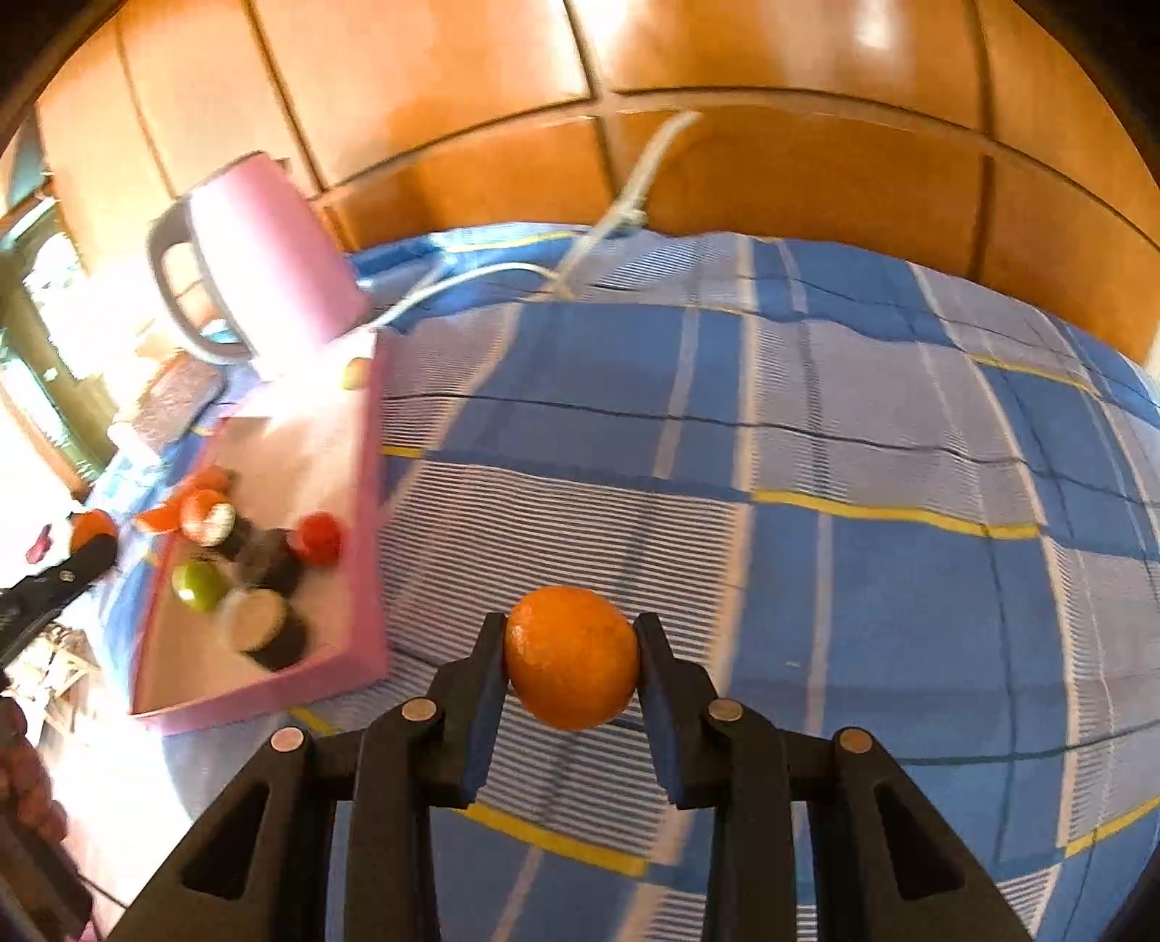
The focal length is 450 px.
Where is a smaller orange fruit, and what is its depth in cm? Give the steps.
Position in the image: (570, 649)
Edge pixels: (505, 658), (638, 658)
Size in the image = 638 - 505 = 133 px
Actual size ≈ 3.1 cm
Distance = focal length * actual size / size in the image = 450 * 3.1 / 133 = 10.5 cm
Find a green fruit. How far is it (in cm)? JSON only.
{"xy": [199, 583], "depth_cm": 18.9}
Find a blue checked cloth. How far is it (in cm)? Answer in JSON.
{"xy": [876, 488], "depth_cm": 17.2}
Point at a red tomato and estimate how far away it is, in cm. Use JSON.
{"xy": [316, 541], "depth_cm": 19.0}
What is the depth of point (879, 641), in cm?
13.1
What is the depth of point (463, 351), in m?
0.309
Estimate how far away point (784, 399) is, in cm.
22.0
